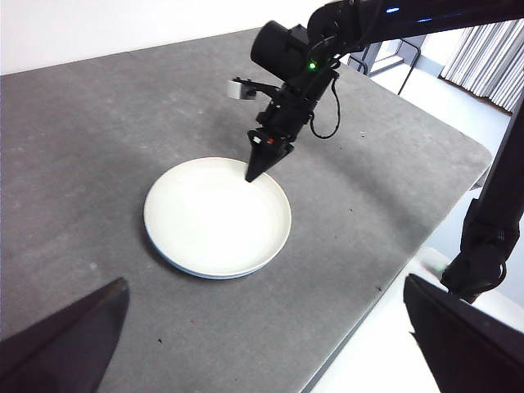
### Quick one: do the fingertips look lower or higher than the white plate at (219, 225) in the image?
In the image, the fingertips appear lower than the white plate at (219, 225).

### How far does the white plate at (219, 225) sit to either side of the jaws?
With respect to the gripper tips, the lateral displacement of the white plate at (219, 225) is 75 millimeters to the left.

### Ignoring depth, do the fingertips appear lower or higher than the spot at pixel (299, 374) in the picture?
The fingertips are higher in the picture.

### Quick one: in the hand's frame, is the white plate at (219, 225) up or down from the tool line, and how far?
The TCP, moving up or down in the gripper frame to center on the white plate at (219, 225), needs to go 165 millimeters down.

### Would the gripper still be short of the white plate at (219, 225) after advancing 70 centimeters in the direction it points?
no

